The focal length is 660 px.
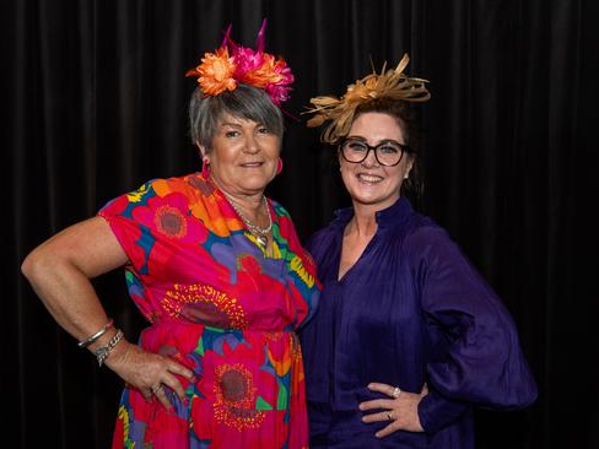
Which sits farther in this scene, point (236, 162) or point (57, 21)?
point (57, 21)

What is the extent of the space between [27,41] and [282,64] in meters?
1.24

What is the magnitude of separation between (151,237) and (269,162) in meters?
0.40

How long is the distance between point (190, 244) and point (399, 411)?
2.22 ft

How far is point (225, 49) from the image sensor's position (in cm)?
173

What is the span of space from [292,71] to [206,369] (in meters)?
1.33

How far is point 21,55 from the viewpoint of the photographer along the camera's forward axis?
98.7 inches

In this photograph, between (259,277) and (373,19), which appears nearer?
(259,277)

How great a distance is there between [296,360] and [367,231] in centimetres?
42

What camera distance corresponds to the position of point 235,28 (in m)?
2.57

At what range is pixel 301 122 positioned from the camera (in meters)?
2.61

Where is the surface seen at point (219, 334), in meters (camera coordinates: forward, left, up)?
(1.69, 0.21, -0.28)

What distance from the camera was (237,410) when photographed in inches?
65.9

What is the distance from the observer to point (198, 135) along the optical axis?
183 centimetres

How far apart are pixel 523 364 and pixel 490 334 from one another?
0.12 metres

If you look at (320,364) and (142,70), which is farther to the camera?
(142,70)

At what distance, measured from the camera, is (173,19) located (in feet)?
8.30

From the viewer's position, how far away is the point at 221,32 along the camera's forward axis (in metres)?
2.55

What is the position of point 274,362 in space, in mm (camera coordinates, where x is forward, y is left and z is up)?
(1709, 65, -359)

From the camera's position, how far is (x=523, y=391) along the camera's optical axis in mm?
1551

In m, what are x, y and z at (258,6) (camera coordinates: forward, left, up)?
(2.55, 0.16, 0.84)
